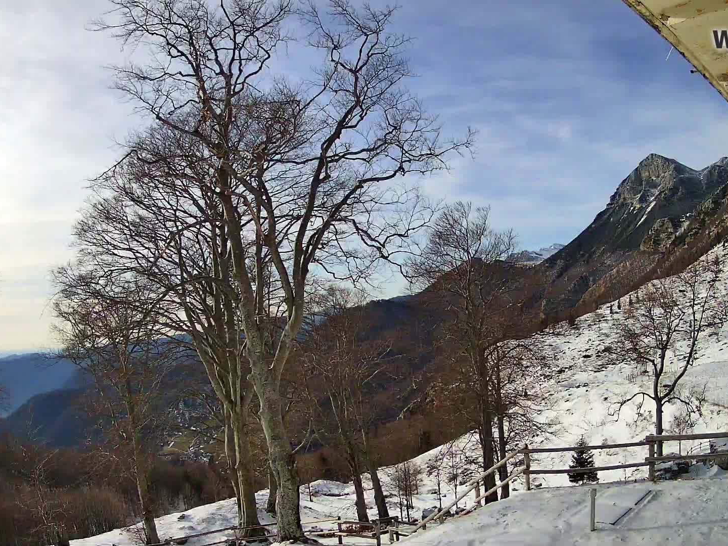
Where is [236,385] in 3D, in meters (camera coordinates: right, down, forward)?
(-3.49, 3.10, 14.02)

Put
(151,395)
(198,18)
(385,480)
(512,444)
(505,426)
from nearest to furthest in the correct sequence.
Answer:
1. (198,18)
2. (151,395)
3. (512,444)
4. (505,426)
5. (385,480)

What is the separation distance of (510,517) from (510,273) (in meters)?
10.3

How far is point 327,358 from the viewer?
65.9 feet

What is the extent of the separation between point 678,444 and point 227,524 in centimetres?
2246

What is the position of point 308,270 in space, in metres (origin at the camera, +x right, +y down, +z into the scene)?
(-1.11, -0.04, 10.19)

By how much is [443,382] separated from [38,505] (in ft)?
59.6

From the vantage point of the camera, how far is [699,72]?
3.38 m

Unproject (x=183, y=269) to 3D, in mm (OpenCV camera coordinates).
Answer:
(-4311, -88, 12231)

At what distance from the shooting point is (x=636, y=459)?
25.2 metres

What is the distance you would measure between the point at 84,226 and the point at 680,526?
13.7 meters

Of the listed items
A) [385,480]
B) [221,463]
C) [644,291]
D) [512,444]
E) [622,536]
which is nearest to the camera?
[622,536]

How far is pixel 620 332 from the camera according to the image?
32.9 metres

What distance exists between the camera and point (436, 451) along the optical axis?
37333 mm

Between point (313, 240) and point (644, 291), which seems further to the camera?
point (644, 291)

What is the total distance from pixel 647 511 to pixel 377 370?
1233 centimetres

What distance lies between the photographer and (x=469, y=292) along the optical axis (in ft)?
57.5

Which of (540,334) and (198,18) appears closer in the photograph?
(198,18)

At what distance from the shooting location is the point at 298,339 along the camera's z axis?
19.0 m

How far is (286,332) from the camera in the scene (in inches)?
375

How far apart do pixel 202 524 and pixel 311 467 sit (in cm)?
1537

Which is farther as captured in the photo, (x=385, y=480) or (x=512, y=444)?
(x=385, y=480)

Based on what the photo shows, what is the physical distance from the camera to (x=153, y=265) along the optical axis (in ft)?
40.3
